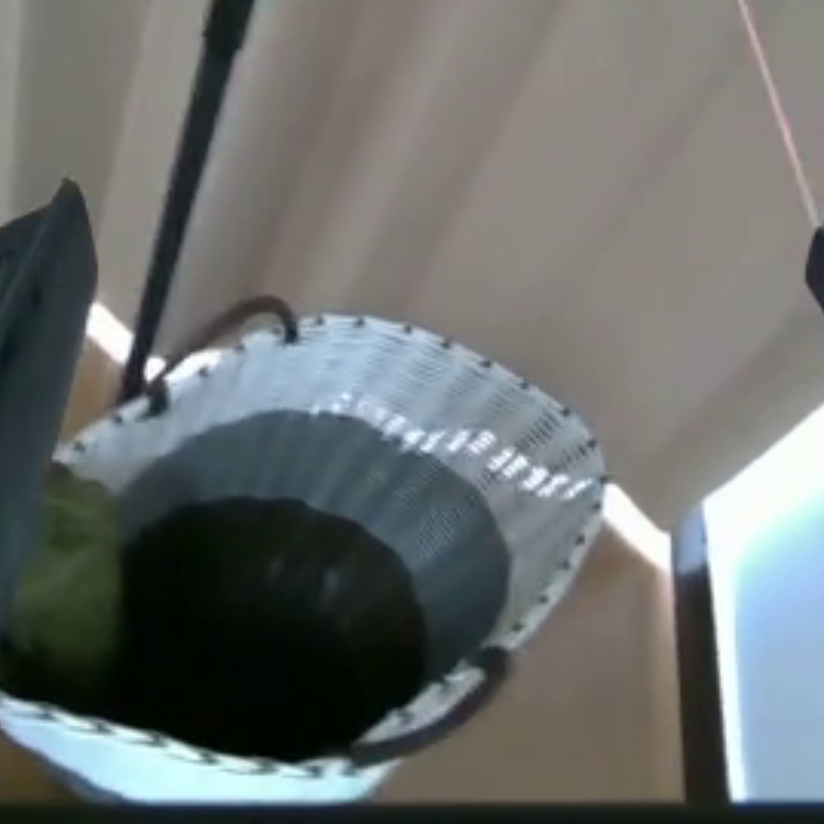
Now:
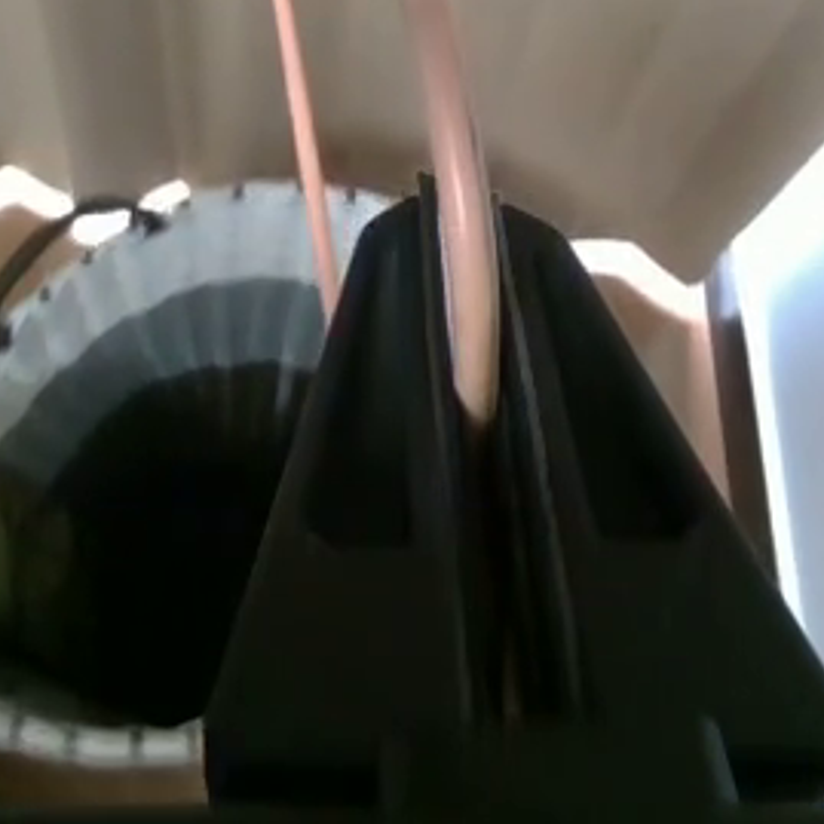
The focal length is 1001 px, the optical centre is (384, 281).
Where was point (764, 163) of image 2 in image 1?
[750, 424]
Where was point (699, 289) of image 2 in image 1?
[667, 538]
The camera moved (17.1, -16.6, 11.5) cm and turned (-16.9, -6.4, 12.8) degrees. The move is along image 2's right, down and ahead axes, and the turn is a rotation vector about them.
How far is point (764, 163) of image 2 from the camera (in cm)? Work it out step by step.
In image 1: (750, 424)
Lens distortion: small
Without the rotation = (750, 424) rotated by (16.9, 6.4, -12.8) degrees = (879, 24)
Disparity in y = 24 − 163 = -139 px
Pixels from centre = 24 − 281 = -257 px
Depth = (focal length × move down − pixels from centre × move ahead) ÷ disparity = (1001 × (-16.6) − (-257) × 11.5) ÷ (-139) = (-16616.6 − (-2955.5)) ÷ (-139) = -13661.1 ÷ (-139) = 98.3 cm
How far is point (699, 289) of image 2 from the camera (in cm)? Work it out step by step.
In image 1: (667, 538)
Lens distortion: small
Without the rotation = (667, 538) rotated by (16.9, 6.4, -12.8) degrees = (803, 161)
Disparity in y = 161 − 289 = -128 px
Pixels from centre = 161 − 281 = -120 px
Depth = (focal length × move down − pixels from centre × move ahead) ÷ disparity = (1001 × (-16.6) − (-120) × 11.5) ÷ (-128) = (-16616.6 − (-1380)) ÷ (-128) = -15236.6 ÷ (-128) = 119.0 cm
